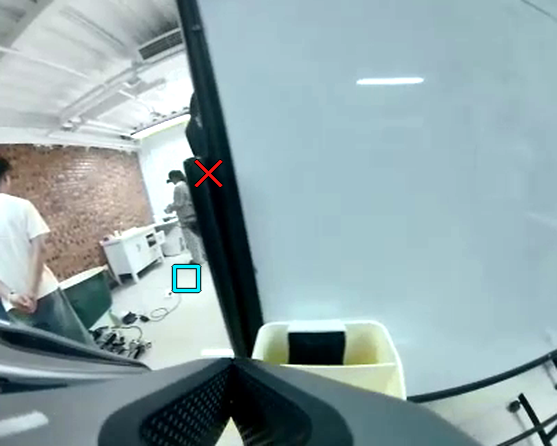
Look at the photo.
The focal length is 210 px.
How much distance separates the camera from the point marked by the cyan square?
102.4 inches.
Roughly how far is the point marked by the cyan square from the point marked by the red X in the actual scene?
111.3 inches.
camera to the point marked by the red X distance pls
6.5 inches.
